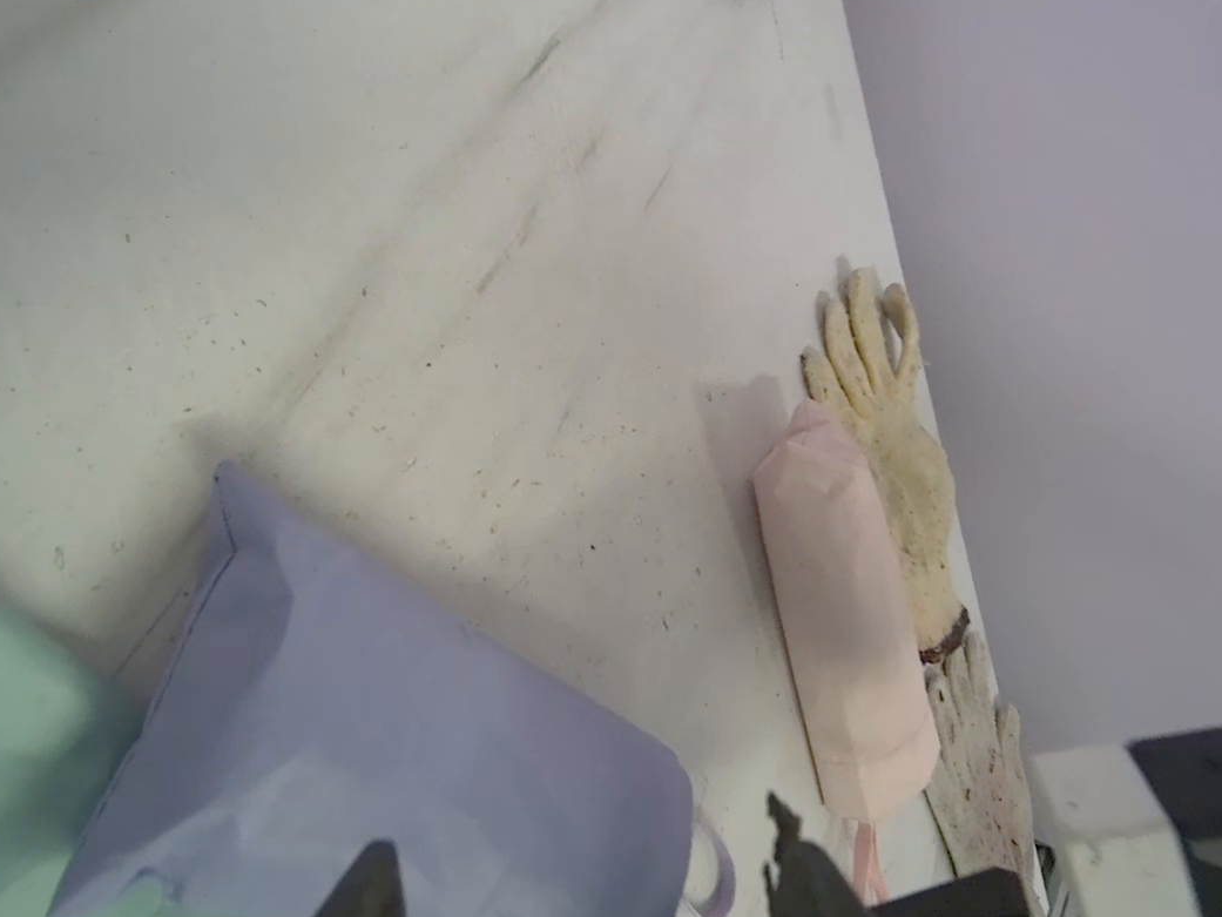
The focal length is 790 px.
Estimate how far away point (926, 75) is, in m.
0.56
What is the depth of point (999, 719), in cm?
56.3
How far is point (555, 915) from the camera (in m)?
0.21
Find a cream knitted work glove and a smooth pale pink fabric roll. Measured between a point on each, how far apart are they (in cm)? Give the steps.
Cream knitted work glove: at (888, 431), depth ~ 46.4 cm
Smooth pale pink fabric roll: at (837, 626), depth ~ 34.9 cm
Gap in the image plane ~ 10.3 cm
Depth gap = 46.4 - 34.9 = 11.5 cm
Straight-line distance = sqrt(gap in the image plane**2 + depth gap**2) = sqrt(10.3**2 + 11.5**2) = 15.4 cm
